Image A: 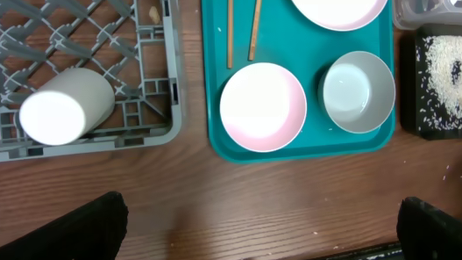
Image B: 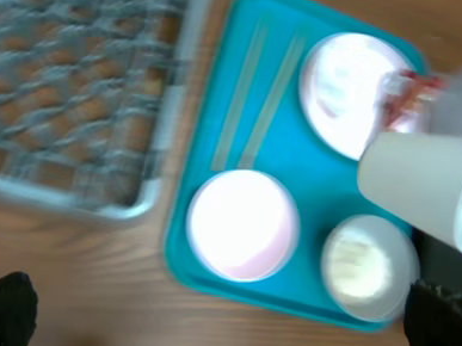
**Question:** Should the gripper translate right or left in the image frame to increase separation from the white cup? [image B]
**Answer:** Left.

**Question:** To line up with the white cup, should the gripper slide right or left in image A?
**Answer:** Left.

